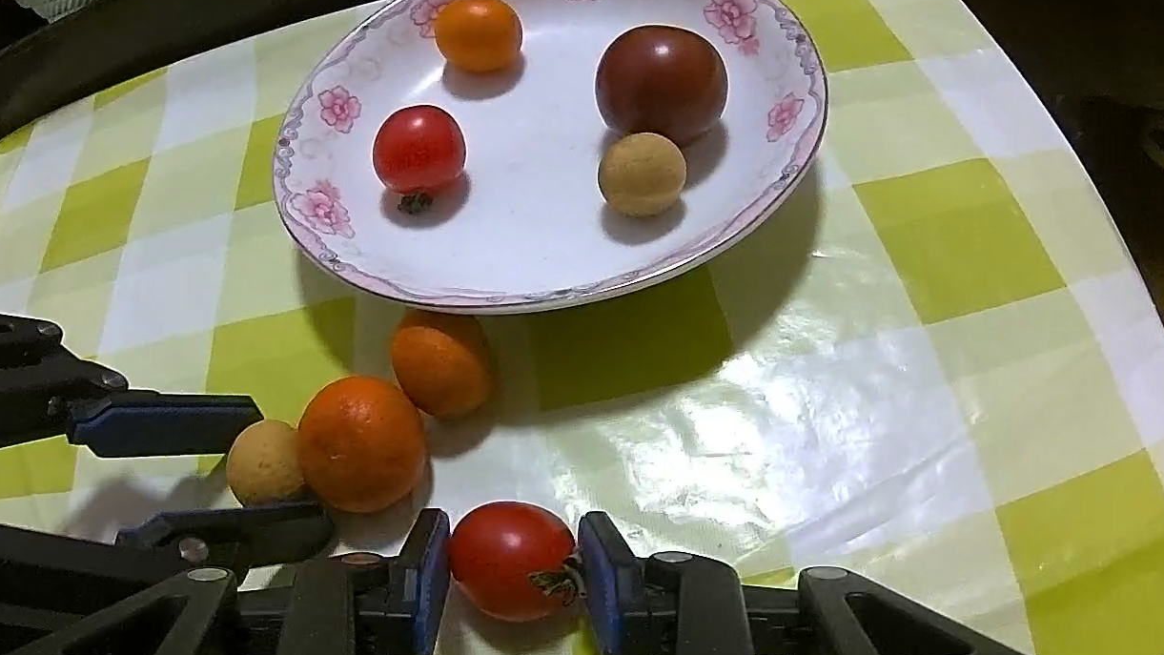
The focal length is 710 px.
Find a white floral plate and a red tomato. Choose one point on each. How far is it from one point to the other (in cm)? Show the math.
White floral plate: at (714, 240), depth ≈ 16.5 cm
Red tomato: at (512, 558), depth ≈ 13.8 cm
Gap across the image ≈ 8.4 cm
Depth gap = 16.5 − 13.8 = 2.7 cm
Straight-line distance = √(gap across the image² + depth gap²) = √(8.4² + 2.7²) = 8.8 cm
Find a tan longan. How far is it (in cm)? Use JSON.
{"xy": [264, 462], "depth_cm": 17.6}
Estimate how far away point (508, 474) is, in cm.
18.3
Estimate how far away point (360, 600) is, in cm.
10.1
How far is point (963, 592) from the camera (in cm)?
13.8
